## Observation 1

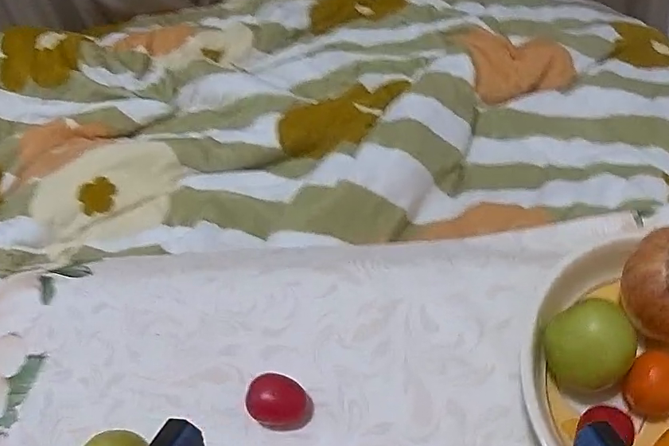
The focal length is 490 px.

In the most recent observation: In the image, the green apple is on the right.
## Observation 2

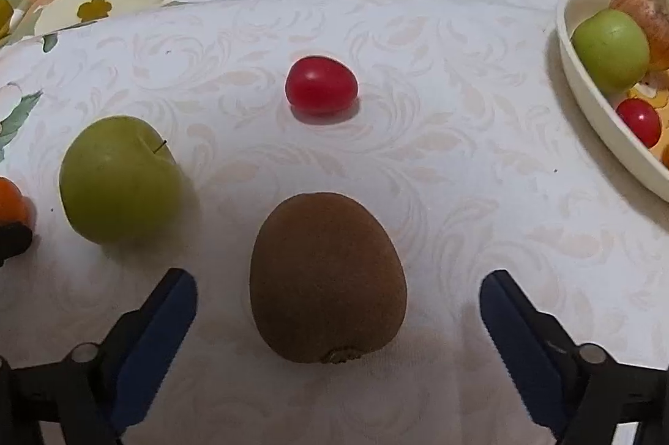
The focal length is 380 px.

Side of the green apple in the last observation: left.
